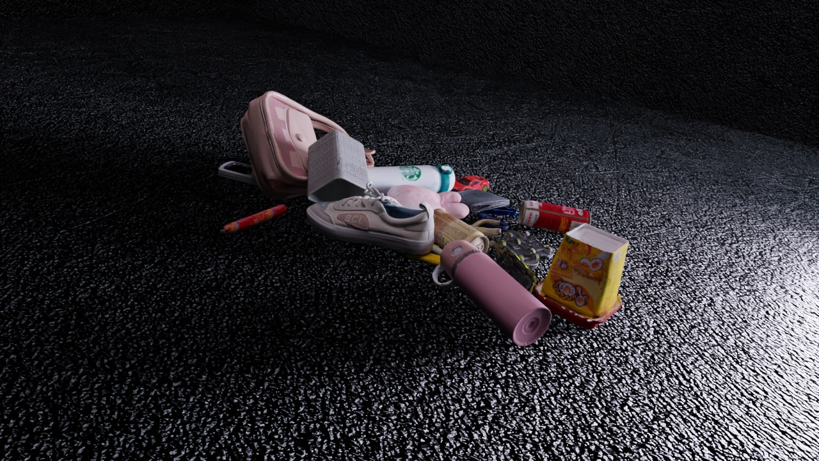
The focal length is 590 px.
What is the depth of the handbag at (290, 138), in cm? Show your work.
Opposite edges: (316, 112), (264, 194)
Real size ≈ 19.1 cm
Size in the image = √((316 − 264)² + (194 − 112)²) = 97 px
Distance = focal length × real size / size in the image = 590 × 19.1 / 97 = 116.2 cm
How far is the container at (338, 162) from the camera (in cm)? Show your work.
Opposite edges: (336, 130), (336, 201)
Real size ≈ 13.0 cm
Size in the image = 201 − 130 = 71 px
Distance = focal length × real size / size in the image = 590 × 13.0 / 71 = 108.0 cm
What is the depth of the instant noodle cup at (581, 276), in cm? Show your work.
Opposite edges: (613, 234), (566, 319)
Real size ≈ 14.8 cm
Size in the image = √((613 − 566)² + (319 − 234)²) = 97 px
Distance = focal length × real size / size in the image = 590 × 14.8 / 97 = 90.0 cm
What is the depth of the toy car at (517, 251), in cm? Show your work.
Opposite edges: (495, 243), (539, 261)
Real size ≈ 8.2 cm
Size in the image = √((539 − 495)² + (261 − 243)²) = 48 px
Distance = focal length × real size / size in the image = 590 × 8.2 / 48 = 100.8 cm
